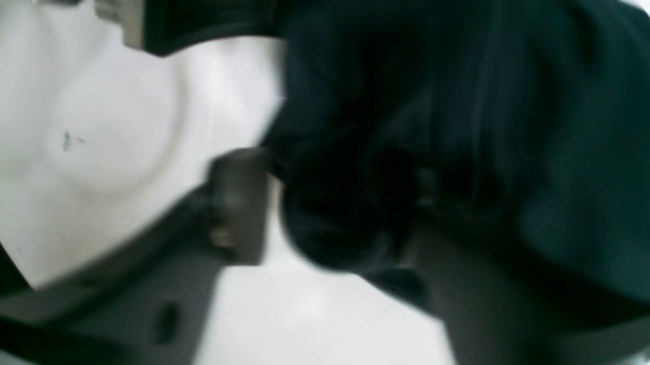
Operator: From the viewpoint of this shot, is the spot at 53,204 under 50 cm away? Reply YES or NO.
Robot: YES.
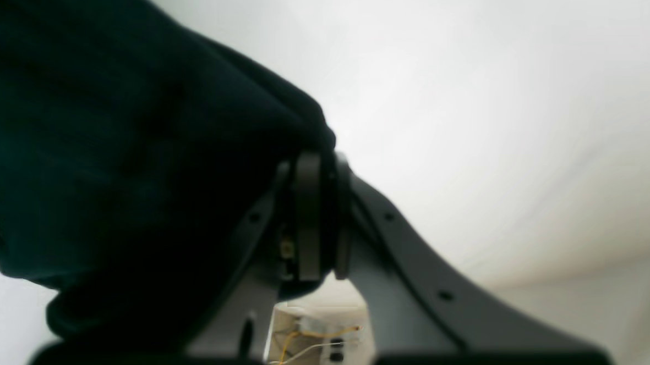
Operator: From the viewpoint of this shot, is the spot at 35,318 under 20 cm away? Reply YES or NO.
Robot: NO.
